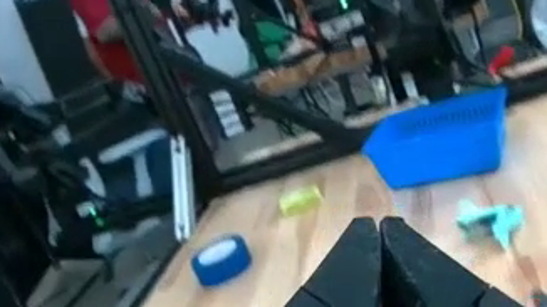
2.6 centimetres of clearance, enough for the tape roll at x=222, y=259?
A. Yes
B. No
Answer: B.
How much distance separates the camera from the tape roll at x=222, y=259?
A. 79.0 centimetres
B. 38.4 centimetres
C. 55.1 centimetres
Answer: C.
